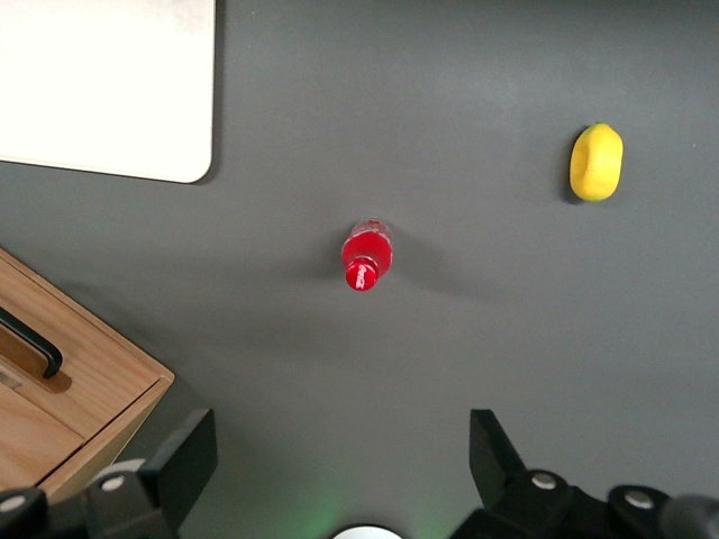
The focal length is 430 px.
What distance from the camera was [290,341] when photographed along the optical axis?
598 millimetres

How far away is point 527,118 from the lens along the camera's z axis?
506mm

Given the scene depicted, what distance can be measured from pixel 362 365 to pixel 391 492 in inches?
8.46

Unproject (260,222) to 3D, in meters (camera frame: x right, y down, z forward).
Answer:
(-0.135, -0.061, 0.558)

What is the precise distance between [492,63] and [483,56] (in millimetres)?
13

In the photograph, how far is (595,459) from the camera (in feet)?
2.020

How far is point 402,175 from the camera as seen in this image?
532 mm

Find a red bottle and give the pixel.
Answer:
(366,256)

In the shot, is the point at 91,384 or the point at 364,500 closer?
the point at 91,384

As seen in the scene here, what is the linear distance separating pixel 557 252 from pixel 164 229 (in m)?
0.509

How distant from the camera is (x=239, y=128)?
52.9 cm

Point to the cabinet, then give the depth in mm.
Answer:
(79, 375), 512 mm

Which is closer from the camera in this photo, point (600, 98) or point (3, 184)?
point (600, 98)

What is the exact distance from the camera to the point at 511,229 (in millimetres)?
540

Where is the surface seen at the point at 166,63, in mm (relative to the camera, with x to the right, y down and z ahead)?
(-237, -248, 514)

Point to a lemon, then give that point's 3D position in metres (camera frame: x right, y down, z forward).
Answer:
(597, 163), at (0.253, -0.116, 0.468)

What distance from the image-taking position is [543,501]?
8.8cm

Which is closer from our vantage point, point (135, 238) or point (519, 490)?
point (519, 490)

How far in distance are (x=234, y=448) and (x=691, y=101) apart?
751mm

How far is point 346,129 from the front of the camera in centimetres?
52.2
